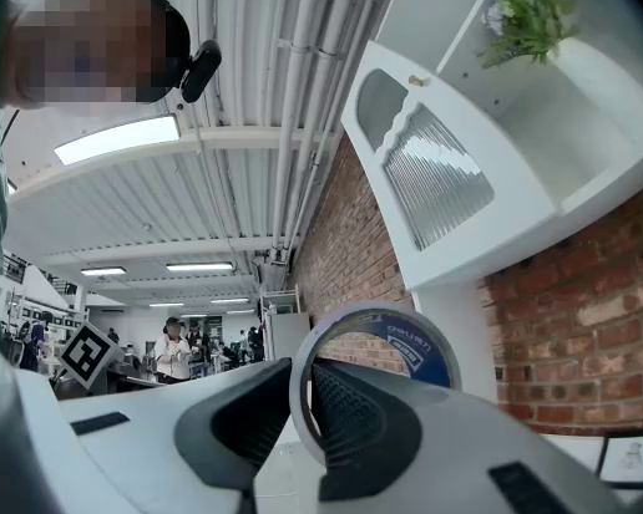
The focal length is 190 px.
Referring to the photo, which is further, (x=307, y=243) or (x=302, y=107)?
(x=307, y=243)

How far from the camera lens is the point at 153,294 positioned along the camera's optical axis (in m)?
3.58

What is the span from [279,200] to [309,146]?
29.70 inches

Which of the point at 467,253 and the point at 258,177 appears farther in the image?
the point at 258,177

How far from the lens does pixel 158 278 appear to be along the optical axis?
3623 mm

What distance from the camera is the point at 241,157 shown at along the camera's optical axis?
1866mm

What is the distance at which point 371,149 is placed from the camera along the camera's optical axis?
499mm

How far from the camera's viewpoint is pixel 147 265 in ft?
9.97

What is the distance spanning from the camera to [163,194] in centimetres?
195.0

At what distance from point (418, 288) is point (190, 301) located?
4.92 m

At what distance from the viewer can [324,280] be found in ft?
6.89

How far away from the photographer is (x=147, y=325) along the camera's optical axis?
334.5 cm

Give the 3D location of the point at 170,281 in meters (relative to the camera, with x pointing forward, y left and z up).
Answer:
(3.565, 3.530, -0.546)

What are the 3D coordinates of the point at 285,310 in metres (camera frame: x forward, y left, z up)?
(3.316, 0.644, -0.984)

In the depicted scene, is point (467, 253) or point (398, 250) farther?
point (398, 250)

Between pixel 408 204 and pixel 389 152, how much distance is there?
15.0 cm

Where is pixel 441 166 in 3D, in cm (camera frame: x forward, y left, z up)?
(30.1, -21.9, 16.5)

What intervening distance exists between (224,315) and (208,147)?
12.895 ft

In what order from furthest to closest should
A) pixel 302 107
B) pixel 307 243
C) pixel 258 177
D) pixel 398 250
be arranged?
1. pixel 307 243
2. pixel 258 177
3. pixel 302 107
4. pixel 398 250

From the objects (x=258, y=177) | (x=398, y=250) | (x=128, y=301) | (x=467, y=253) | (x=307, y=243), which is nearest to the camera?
(x=467, y=253)

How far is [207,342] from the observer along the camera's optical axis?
11.692ft

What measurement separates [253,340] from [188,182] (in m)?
3.41

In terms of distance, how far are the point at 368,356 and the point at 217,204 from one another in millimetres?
2603
